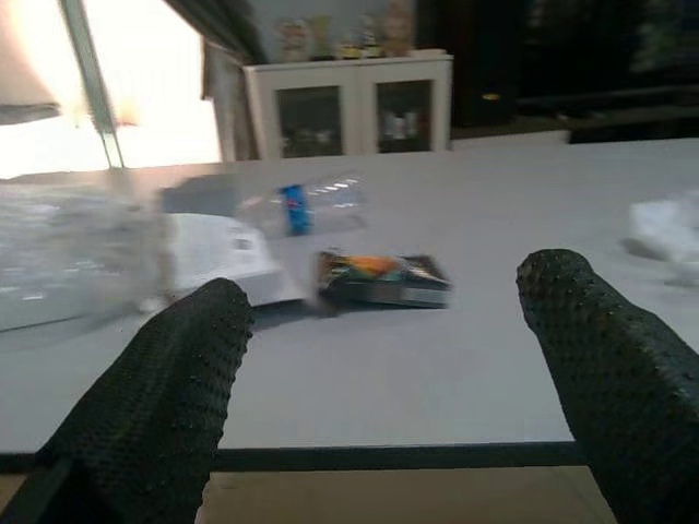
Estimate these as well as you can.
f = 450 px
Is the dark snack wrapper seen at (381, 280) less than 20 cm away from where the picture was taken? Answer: no
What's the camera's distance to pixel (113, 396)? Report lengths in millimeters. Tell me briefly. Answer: The depth of pixel (113, 396) is 61 mm.
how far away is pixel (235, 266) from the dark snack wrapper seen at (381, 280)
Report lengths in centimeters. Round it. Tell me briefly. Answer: From the dark snack wrapper seen at (381, 280) to pixel (235, 266) it is 10 cm.
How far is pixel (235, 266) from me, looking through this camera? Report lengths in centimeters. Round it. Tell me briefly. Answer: The z-distance from the camera to pixel (235, 266) is 29 cm.
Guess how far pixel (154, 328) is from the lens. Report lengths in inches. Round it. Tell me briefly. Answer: Pixel (154, 328) has a depth from the camera of 3 in.
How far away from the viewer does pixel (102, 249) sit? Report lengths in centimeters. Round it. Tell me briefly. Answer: Pixel (102, 249) lies at roughly 33 cm from the camera.
